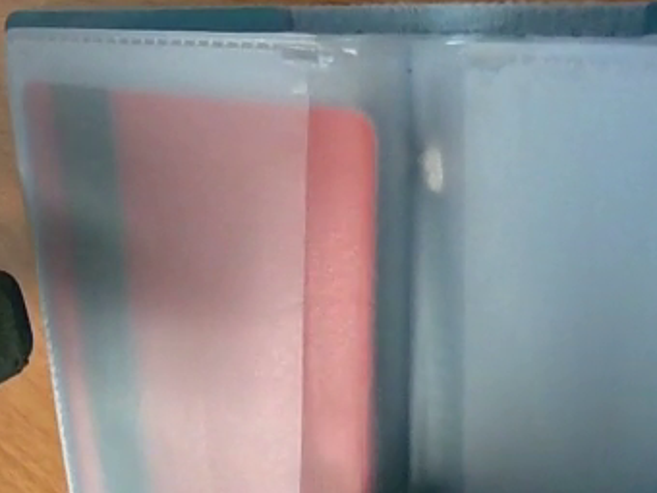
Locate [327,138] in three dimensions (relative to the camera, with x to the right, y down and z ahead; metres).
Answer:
(0.000, -0.010, 0.075)

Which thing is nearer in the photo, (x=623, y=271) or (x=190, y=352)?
(x=623, y=271)

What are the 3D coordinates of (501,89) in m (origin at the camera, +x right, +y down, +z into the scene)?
(0.015, -0.013, 0.066)

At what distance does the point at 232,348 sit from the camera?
91 millimetres

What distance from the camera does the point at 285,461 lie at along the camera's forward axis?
8.9 cm

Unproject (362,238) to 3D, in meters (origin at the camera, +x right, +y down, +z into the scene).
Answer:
(0.003, -0.001, 0.075)

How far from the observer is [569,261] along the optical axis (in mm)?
64

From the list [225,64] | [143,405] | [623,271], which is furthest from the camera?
[143,405]

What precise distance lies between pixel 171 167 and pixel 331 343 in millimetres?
29

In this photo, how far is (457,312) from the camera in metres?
0.073

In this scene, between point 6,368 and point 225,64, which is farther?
point 6,368

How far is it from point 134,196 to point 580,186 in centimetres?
5.7

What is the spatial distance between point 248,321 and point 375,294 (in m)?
0.019

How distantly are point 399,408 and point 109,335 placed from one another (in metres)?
0.048

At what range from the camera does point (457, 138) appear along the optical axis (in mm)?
69

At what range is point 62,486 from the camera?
0.555ft

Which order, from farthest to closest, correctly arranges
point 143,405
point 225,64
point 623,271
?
point 143,405, point 225,64, point 623,271

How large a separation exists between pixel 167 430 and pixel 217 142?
0.136 feet

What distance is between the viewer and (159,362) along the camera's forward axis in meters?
0.101

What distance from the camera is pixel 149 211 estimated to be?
0.313ft

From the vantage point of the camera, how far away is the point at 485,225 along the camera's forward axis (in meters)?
0.069

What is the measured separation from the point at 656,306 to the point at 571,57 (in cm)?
2.1

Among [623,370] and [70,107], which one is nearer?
[623,370]
